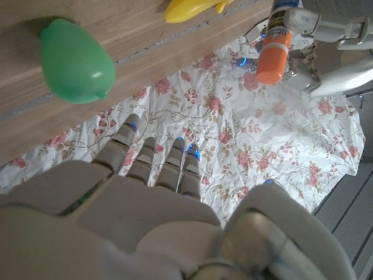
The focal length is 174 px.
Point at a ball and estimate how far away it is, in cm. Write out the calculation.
Location: (76, 60)
Edges: (49, 88), (96, 41)
Size in pixels = √((96 − 49)² + (88 − 41)²) = 66 px
Physical size ≈ 6.5 cm
Depth = focal length × physical size ÷ size in pixels = 174 × 6.5 ÷ 66 = 17.1 cm
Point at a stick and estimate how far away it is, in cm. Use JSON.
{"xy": [275, 45], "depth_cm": 17.8}
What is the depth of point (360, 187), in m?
1.588
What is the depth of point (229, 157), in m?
0.690
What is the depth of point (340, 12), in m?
1.396
